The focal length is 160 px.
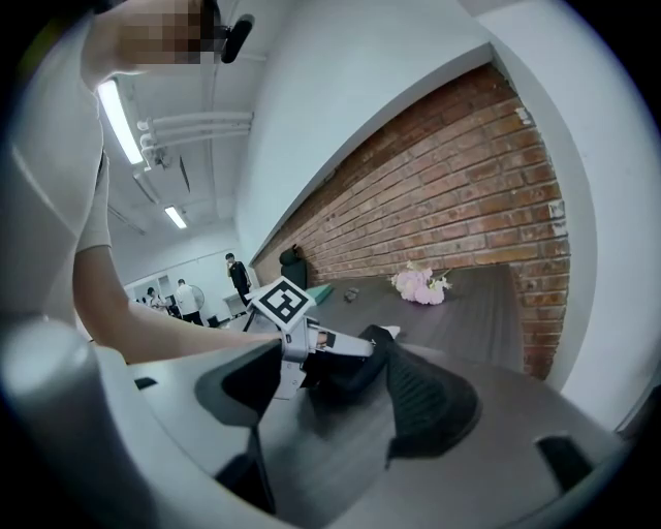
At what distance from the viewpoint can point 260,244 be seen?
221.4 cm

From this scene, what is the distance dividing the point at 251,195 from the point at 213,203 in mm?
2263

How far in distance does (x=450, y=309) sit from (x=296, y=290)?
353 mm

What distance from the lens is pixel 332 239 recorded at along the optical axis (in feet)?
3.56

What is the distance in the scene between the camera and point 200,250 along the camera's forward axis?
144.27 inches

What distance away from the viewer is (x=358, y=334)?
0.37 meters

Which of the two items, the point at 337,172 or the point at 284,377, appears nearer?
the point at 284,377

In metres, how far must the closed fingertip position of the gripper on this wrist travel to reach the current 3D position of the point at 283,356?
0.11

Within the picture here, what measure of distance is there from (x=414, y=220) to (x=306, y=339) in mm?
634

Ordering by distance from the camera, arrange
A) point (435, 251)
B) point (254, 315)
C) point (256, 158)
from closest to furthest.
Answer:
point (254, 315), point (435, 251), point (256, 158)

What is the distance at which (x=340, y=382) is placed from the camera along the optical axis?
19.8cm

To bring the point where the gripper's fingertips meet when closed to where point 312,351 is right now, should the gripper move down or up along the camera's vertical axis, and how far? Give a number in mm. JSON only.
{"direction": "down", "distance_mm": 65}

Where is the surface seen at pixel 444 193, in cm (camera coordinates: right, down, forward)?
(41.6, -26.4, 47.8)

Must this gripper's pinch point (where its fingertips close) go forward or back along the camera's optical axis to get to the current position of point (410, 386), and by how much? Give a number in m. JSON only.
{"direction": "back", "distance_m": 0.047}

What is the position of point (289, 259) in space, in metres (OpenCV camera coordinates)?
(-0.417, -0.045, 1.471)

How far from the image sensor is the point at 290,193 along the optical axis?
108.0 centimetres

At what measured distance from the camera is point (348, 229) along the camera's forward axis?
0.93 m

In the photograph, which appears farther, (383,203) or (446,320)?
(383,203)

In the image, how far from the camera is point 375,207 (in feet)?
2.42

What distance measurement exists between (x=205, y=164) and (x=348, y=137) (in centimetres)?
291.4

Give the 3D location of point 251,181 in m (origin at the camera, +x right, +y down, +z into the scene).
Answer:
(-1.061, -1.086, 1.756)

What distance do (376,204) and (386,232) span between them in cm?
15.3

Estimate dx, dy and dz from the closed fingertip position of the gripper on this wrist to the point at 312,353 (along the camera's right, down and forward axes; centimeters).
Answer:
(-2.2, 7.5, 9.8)

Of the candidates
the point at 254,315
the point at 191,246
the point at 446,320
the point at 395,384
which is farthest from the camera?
the point at 191,246

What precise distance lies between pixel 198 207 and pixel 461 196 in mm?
4658

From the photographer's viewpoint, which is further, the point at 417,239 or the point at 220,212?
the point at 220,212

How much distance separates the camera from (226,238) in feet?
13.26
